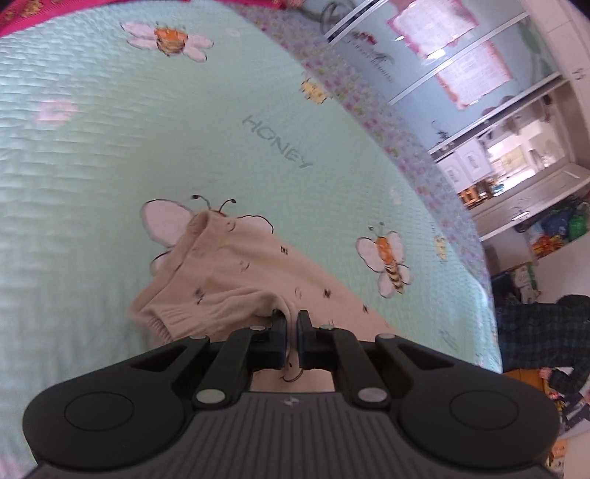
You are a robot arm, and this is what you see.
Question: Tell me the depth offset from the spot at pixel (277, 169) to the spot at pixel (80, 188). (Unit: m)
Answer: -0.181

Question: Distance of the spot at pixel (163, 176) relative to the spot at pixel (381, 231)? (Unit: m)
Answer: 0.389

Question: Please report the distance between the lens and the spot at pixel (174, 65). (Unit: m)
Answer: 0.310

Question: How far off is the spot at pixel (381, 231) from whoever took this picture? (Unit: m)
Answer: 0.492

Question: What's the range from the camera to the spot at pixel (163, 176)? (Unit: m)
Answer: 0.244

